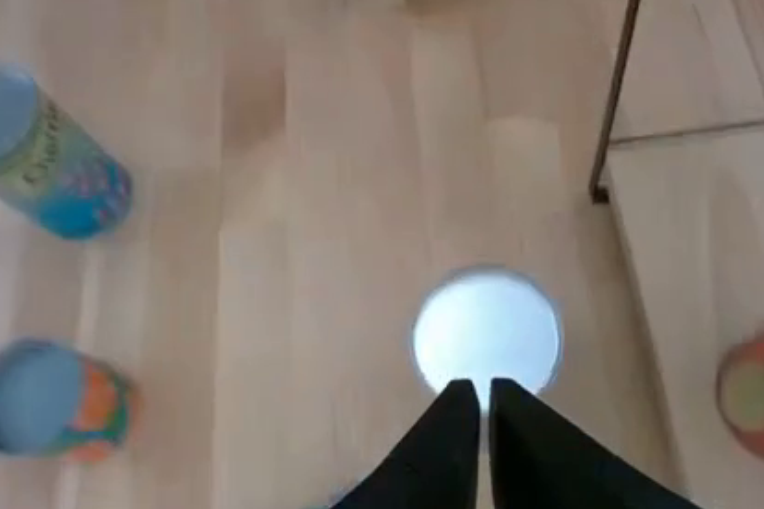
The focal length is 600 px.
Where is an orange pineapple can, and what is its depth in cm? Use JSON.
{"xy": [54, 401], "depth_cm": 31.3}
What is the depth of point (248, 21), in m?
0.469
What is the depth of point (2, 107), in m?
0.337
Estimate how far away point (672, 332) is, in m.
0.306
